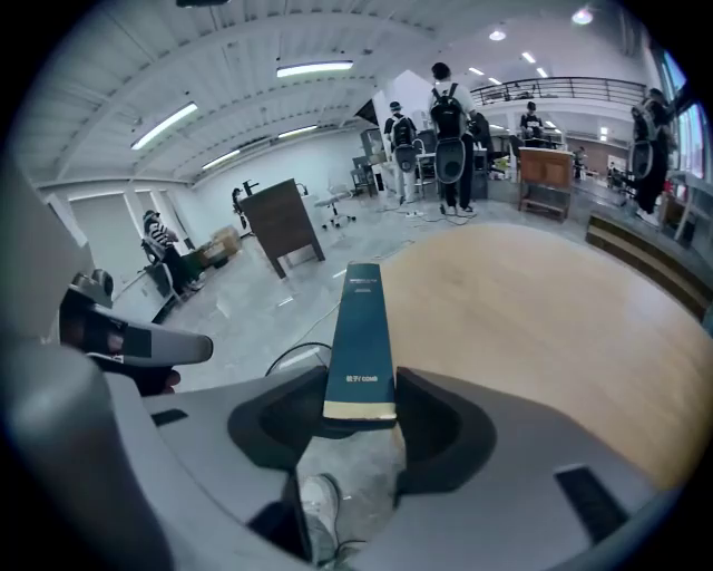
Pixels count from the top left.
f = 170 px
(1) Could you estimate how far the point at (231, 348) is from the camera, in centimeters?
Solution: 86.3 centimeters or so.
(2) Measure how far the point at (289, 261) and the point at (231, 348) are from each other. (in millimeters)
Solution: They're about 1119 millimeters apart.
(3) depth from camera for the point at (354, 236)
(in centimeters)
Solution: Roughly 183.5 centimeters.
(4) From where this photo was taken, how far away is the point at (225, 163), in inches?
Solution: The depth is 142.6 inches.
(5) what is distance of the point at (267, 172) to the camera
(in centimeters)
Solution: Roughly 427.9 centimeters from the viewpoint.
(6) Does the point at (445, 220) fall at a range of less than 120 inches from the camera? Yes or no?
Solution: Yes.
